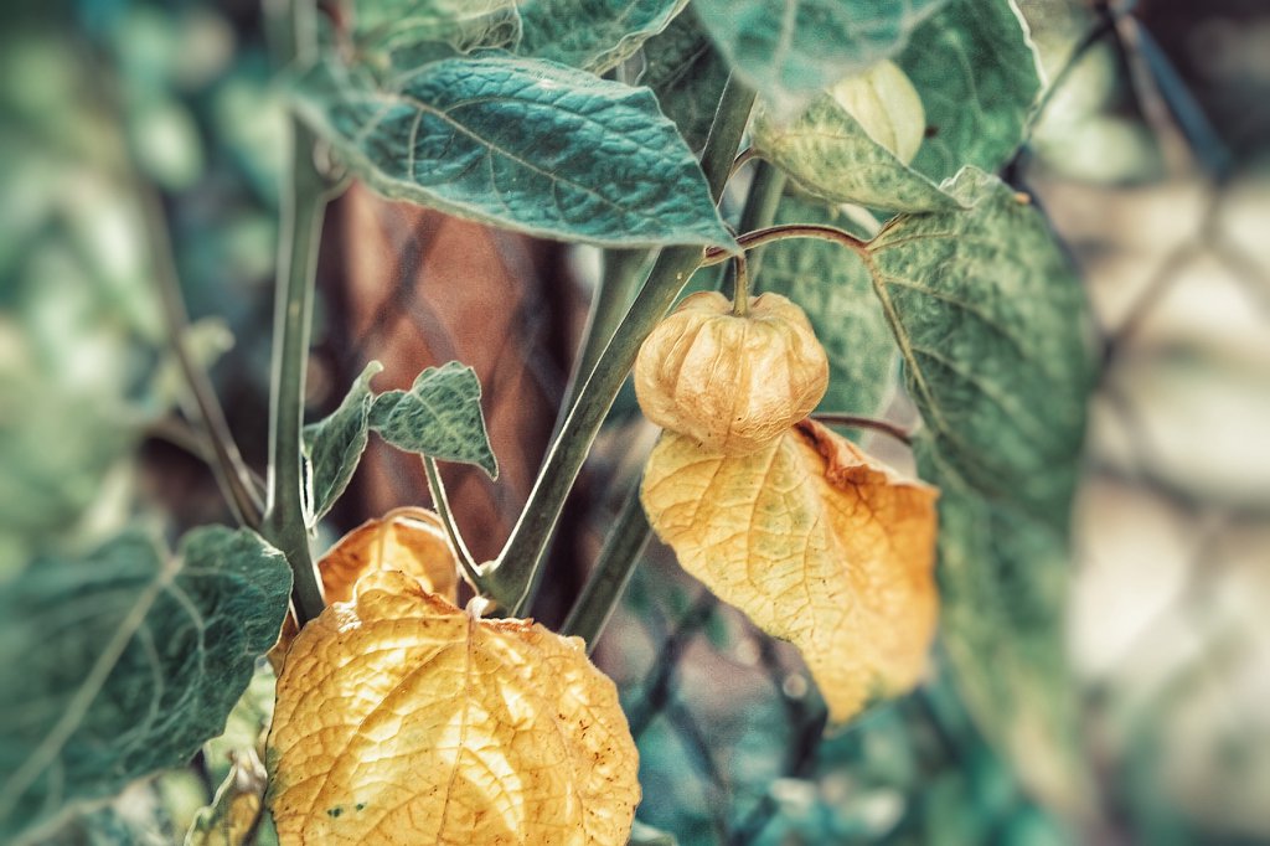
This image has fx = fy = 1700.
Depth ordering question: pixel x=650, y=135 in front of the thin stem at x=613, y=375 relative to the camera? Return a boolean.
true
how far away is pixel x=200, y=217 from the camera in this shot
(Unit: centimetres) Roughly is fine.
34 cm
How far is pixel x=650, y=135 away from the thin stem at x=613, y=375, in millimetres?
51 mm
